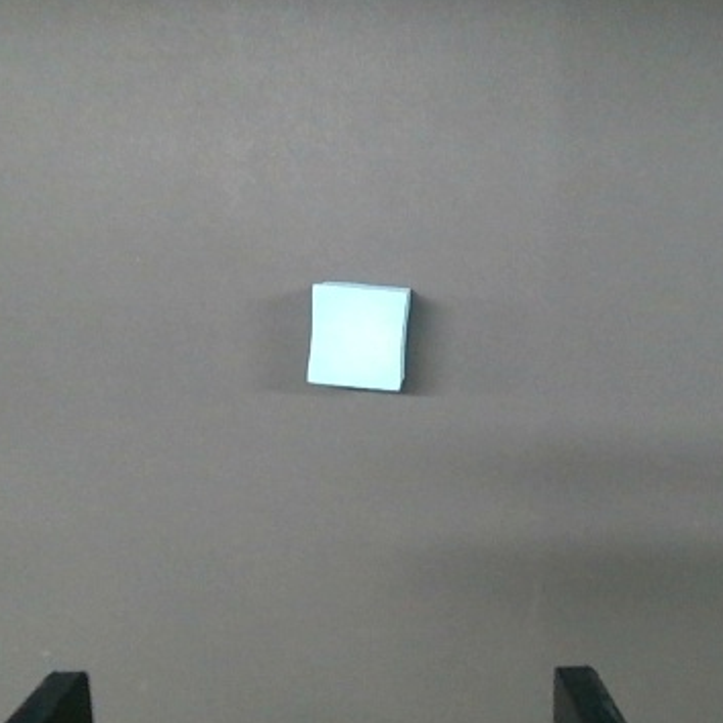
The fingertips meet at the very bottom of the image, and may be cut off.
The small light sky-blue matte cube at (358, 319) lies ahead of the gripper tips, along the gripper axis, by 34.0 centimetres.
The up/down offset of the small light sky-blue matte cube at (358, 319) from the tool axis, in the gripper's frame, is 9.6 centimetres up.
